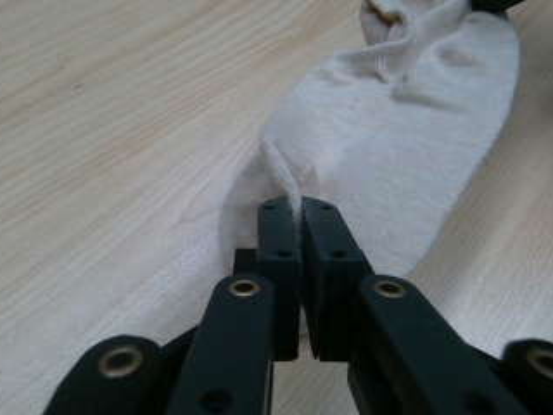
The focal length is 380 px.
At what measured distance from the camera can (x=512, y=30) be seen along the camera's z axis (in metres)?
0.171

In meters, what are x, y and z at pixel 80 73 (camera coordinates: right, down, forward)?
(-0.112, -0.076, 0.208)

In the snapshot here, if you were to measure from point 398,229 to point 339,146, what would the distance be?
5.0 cm

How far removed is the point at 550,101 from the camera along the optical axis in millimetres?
222

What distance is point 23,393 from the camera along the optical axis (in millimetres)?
122

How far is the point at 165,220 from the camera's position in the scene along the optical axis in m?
0.162

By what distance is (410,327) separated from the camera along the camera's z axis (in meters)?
0.062

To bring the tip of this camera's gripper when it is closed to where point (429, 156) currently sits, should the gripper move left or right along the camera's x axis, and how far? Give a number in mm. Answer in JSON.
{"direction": "right", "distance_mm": 51}

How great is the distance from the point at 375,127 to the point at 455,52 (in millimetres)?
52

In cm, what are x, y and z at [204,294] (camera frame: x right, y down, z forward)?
(-2.8, 3.4, 14.5)

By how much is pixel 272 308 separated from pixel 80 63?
21.1cm

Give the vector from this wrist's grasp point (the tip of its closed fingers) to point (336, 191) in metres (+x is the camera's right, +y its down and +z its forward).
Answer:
(0.018, -0.013, 0.023)

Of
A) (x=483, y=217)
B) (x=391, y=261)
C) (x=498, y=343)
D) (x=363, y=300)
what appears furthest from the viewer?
(x=483, y=217)

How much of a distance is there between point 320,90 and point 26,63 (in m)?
0.173

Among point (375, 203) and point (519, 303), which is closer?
point (375, 203)

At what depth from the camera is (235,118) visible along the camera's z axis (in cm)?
19.6

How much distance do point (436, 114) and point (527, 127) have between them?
0.091 m

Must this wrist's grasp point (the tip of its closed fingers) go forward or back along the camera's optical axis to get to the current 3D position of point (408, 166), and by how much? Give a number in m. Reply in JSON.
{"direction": "forward", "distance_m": 0.024}

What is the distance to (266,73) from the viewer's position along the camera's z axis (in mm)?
217

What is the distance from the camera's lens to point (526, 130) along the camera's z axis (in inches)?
8.16

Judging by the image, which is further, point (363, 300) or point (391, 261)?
point (391, 261)

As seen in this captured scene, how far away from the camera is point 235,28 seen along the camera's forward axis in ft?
0.782

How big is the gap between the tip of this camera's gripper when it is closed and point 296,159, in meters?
0.040

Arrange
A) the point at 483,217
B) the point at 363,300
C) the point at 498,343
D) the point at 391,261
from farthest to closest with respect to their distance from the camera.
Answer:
the point at 483,217
the point at 498,343
the point at 391,261
the point at 363,300

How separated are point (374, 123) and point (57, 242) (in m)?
0.143

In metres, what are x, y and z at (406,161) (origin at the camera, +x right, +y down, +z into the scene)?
(0.048, -0.017, 0.140)
